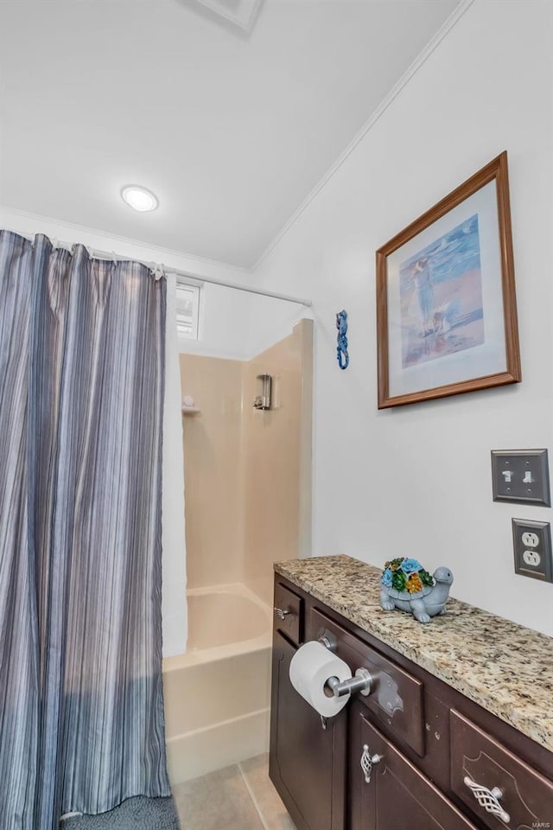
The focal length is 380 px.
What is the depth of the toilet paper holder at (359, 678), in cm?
89.2
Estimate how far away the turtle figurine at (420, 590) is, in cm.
90.6
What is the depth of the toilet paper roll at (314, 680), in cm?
91.8
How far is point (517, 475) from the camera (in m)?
0.909
